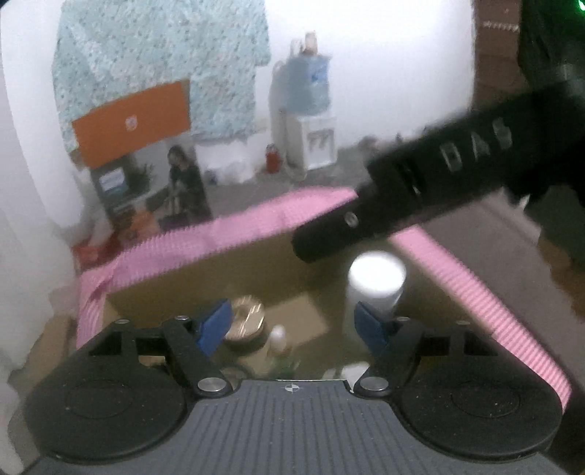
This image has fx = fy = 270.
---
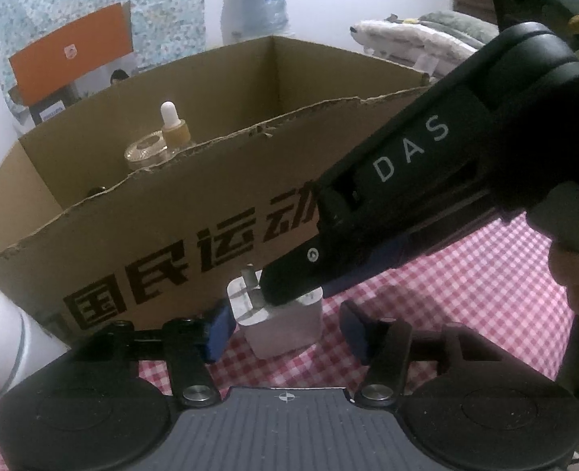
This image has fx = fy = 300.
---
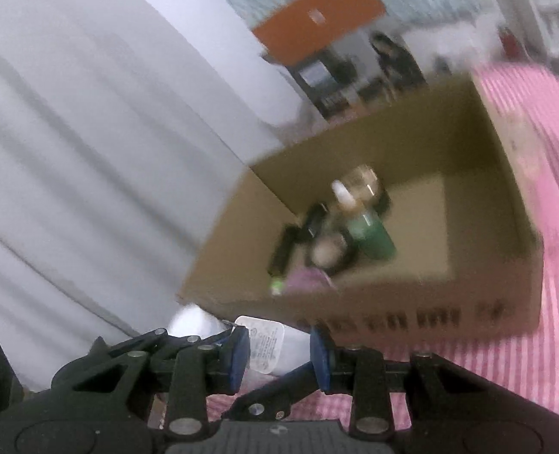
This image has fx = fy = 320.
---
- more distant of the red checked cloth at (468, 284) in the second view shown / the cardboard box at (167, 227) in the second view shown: the red checked cloth
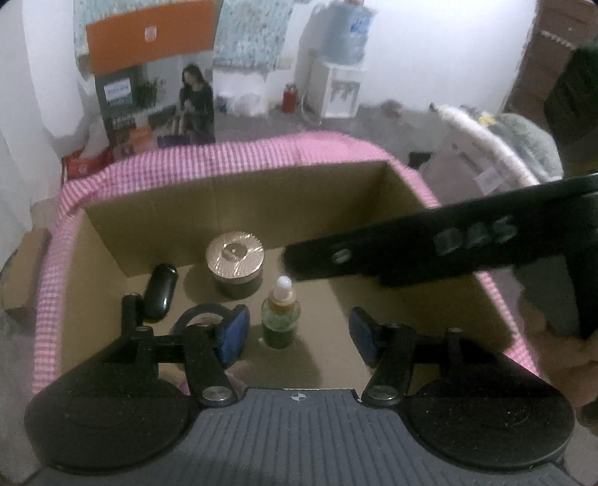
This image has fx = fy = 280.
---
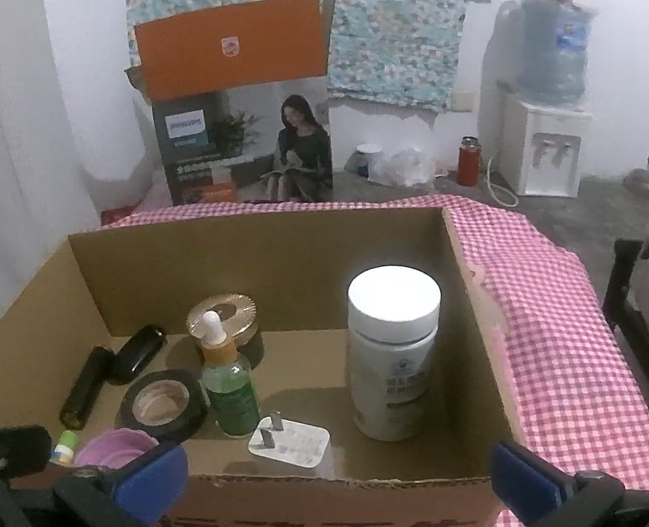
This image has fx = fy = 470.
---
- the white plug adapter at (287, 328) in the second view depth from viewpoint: 5.3 inches
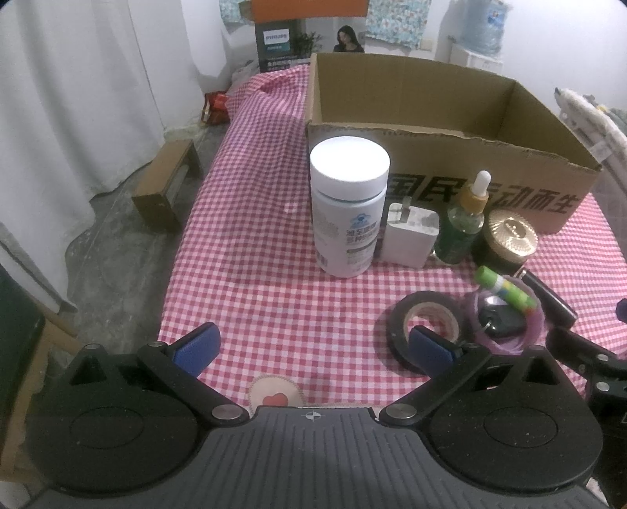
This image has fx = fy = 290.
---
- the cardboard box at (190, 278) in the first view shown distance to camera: 10.8 inches
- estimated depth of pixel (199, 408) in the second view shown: 2.3 inches
